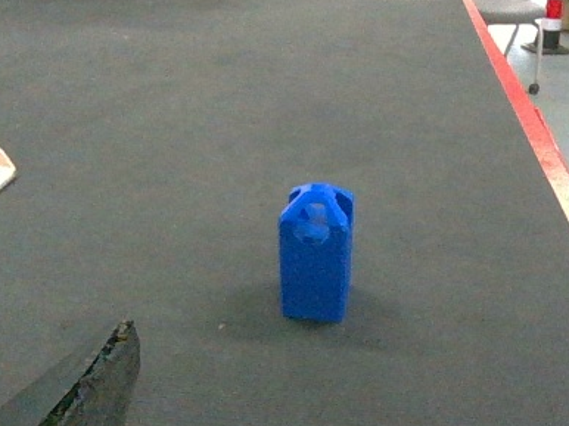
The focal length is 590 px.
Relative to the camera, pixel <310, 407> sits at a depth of 13.9 inches.
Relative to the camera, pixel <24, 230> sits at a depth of 20.8 inches.
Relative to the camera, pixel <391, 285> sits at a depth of 17.8 inches.
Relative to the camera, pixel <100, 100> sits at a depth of 31.9 inches.
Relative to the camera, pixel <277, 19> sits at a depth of 47.4 inches.
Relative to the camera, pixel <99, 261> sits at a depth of 19.1 inches.
